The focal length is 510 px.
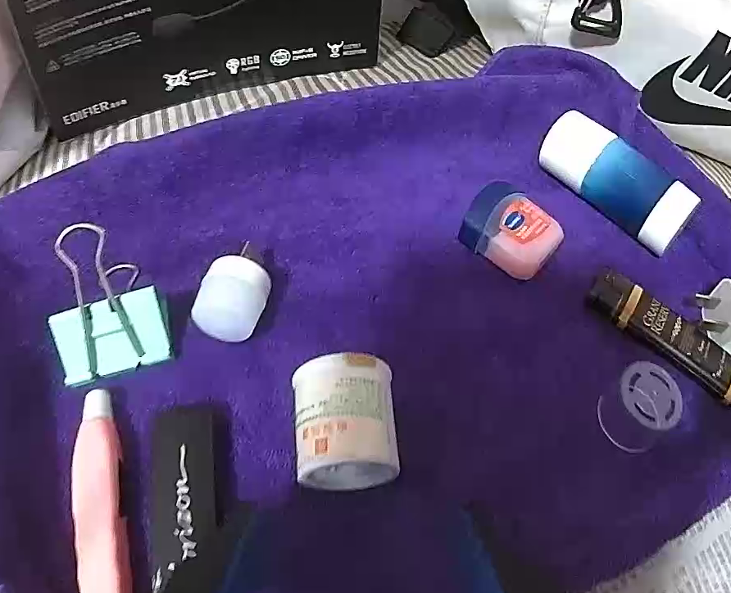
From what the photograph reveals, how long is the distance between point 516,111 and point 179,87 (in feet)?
0.631

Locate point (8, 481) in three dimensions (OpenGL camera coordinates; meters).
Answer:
(-0.113, -0.052, -0.121)

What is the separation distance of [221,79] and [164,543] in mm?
261

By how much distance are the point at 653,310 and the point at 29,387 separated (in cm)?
24.0

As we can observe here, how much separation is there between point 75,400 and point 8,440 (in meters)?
0.030

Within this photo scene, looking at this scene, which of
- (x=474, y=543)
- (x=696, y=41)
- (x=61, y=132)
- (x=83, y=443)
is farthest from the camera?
(x=61, y=132)

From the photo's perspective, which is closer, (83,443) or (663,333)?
(83,443)

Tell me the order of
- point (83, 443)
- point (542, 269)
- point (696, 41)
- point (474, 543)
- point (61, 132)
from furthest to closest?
point (61, 132) > point (696, 41) > point (542, 269) > point (83, 443) > point (474, 543)

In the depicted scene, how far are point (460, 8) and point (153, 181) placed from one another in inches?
10.31

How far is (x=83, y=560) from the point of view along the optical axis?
11.3 cm

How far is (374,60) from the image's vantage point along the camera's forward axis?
0.310 meters

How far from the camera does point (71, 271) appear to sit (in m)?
0.184

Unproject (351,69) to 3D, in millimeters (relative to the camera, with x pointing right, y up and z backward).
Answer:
(-9, 152, -310)

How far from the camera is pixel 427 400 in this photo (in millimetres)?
162

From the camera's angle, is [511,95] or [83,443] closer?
[83,443]

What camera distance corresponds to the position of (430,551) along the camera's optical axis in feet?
0.432

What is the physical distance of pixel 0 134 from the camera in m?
0.222

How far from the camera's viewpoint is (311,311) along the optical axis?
181 millimetres

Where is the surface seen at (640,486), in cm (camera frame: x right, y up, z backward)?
(9.4, -6.1, -14.4)

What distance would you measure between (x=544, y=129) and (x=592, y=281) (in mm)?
99

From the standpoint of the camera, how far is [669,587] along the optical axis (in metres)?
0.126

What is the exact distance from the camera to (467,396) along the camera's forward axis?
0.163m
